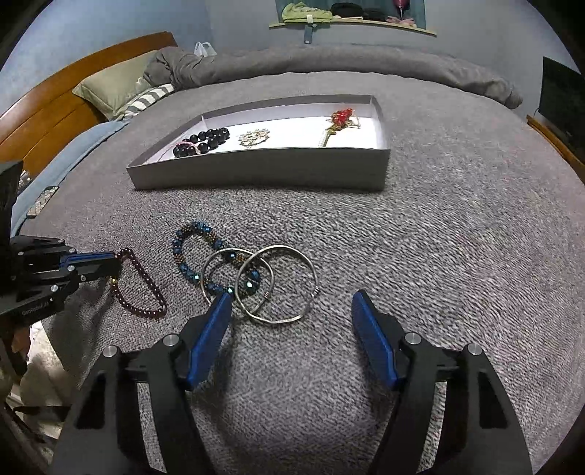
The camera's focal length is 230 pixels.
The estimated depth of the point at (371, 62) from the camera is 21.8 inches.
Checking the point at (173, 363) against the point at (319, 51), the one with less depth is the point at (173, 363).
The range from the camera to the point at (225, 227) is 6.1 inches.
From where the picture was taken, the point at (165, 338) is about 2.7 inches away.
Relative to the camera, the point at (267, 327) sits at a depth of 4.8 inches.
